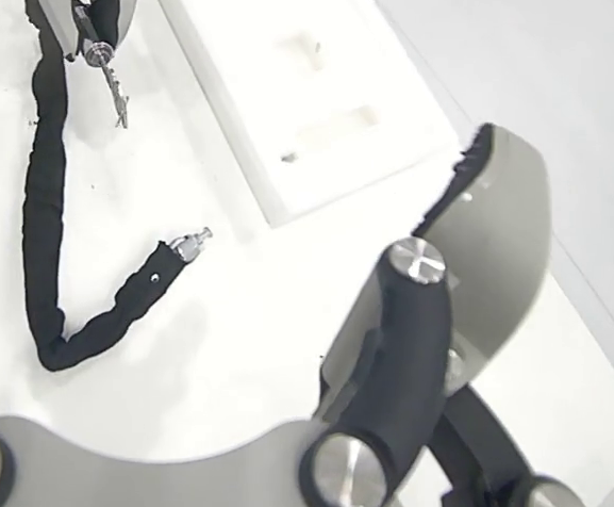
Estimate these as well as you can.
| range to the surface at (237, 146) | 46.0 cm |
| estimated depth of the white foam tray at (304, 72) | 49.4 cm |
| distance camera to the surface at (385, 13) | 138.1 cm |
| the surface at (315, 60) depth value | 50.2 cm |
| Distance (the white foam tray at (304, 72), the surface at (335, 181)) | 11.5 cm |
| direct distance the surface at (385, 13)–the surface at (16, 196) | 125.7 cm |
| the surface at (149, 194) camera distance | 43.8 cm |
